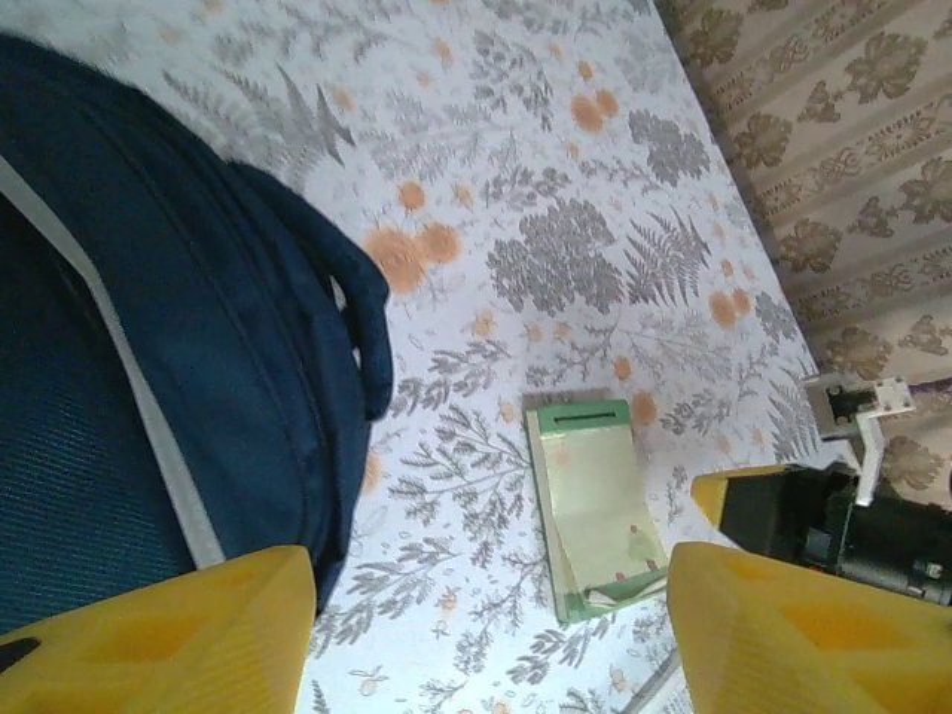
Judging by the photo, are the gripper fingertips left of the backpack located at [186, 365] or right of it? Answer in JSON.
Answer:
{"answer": "right"}
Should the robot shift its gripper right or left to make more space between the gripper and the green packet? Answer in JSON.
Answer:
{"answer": "left"}
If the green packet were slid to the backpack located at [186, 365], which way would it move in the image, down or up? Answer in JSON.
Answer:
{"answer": "up"}
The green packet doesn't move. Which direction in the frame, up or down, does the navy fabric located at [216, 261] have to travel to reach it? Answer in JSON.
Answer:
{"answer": "down"}
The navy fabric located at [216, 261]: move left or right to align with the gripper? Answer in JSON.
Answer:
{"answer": "right"}
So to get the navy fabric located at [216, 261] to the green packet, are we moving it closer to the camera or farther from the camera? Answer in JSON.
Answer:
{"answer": "farther"}
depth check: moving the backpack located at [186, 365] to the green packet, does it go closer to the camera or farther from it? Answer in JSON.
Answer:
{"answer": "farther"}
